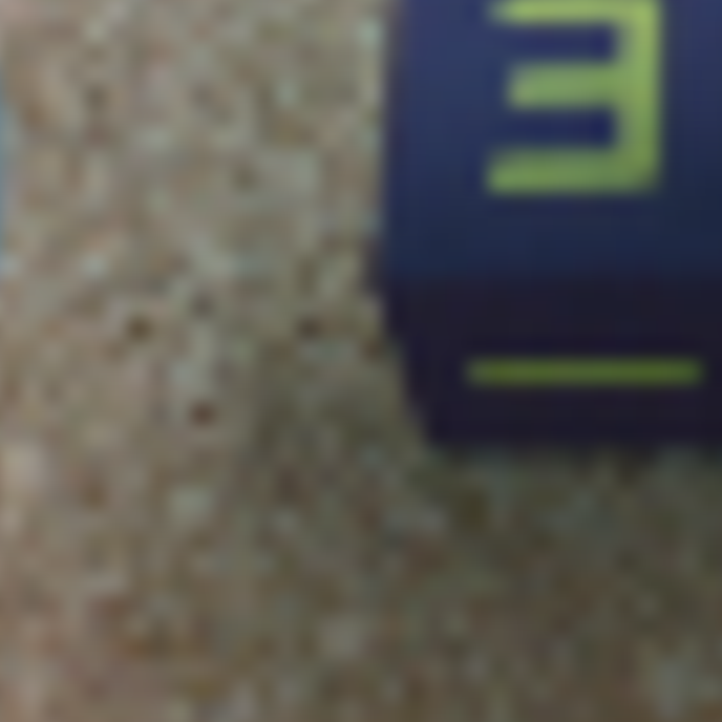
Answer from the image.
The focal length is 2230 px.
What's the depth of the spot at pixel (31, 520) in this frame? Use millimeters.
about 219 millimeters
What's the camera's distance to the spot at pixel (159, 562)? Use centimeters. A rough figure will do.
about 21 centimeters
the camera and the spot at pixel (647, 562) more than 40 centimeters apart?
no
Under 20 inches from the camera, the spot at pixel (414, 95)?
yes
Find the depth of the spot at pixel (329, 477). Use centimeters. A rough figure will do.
about 22 centimeters
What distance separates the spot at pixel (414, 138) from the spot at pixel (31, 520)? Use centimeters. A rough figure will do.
about 6 centimeters
